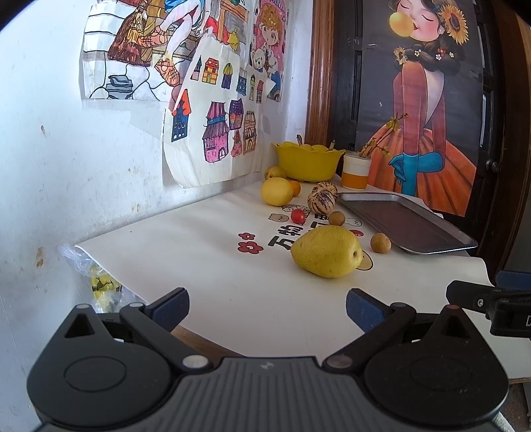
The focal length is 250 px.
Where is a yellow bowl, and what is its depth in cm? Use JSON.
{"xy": [307, 164], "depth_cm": 63.1}
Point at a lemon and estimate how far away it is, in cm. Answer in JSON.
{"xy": [277, 191], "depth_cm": 43.6}
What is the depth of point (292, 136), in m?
0.801
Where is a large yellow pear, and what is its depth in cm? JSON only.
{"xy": [327, 251], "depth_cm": 22.6}
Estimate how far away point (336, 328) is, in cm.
17.9
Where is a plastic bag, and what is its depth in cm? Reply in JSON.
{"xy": [100, 282], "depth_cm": 20.5}
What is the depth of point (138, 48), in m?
0.202
